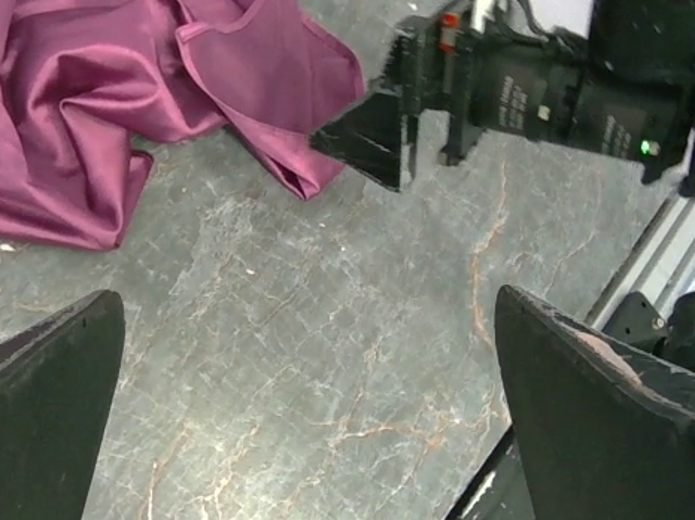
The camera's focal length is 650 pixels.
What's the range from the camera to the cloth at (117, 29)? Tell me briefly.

The range from the camera to the cloth at (117, 29) is 39.9 centimetres.

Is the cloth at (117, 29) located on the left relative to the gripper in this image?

Yes.

